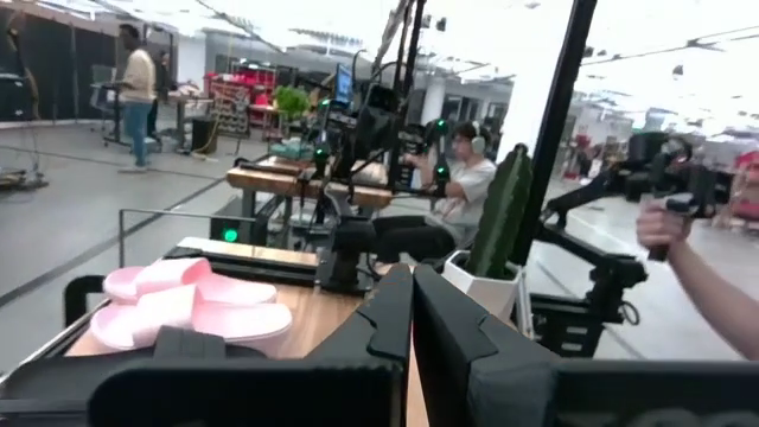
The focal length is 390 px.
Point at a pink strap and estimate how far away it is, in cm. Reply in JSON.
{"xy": [167, 306], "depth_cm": 49.3}
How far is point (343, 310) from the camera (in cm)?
75.5
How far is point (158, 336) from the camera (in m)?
0.42
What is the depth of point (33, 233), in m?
2.81
